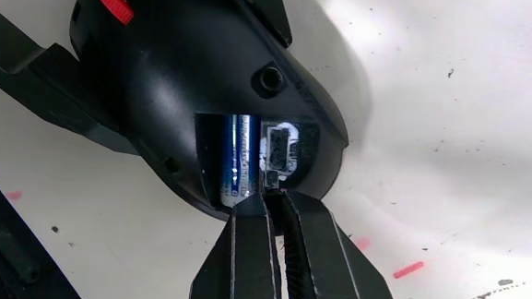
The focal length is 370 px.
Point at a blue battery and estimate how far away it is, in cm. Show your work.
Location: (242, 128)
Opposite edges: (223, 160), (258, 162)
Span in the image = sqrt((258 - 223)**2 + (162 - 160)**2) = 35 px
Physical span ~ 1.2 cm
Depth = focal length * physical span / span in the image = 370 * 1.2 / 35 = 12.7 cm
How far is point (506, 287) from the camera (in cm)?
13.0
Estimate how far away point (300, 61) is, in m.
0.125
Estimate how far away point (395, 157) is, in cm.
12.7
